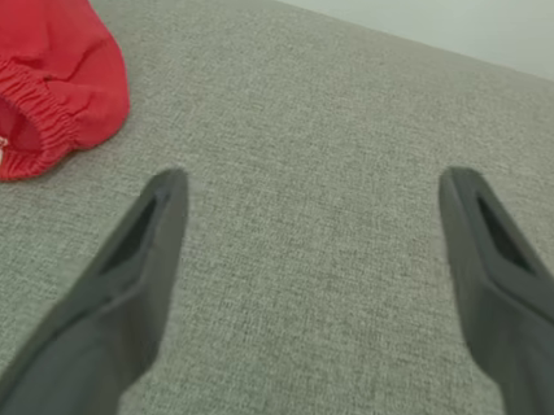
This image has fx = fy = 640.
How far from the camera would you say pixel column 288, row 271 is? Reply in plain English. -> It's 0.224 m away.
Is pixel column 315, row 142 more remote from the camera than pixel column 131, row 40? Answer yes or no. -> No
What is the distance between the camera and pixel column 140, row 81? Reply in plain English. -> Roughly 0.298 m from the viewpoint.
Estimate the distance that separates pixel column 315, row 142 and pixel column 440, row 53. Reply in plain English. -> It comes to 0.189 m.
For this photo, is pixel column 440, row 53 or pixel column 1, row 154 closer to the camera? Reply in plain English. -> Going with pixel column 1, row 154.
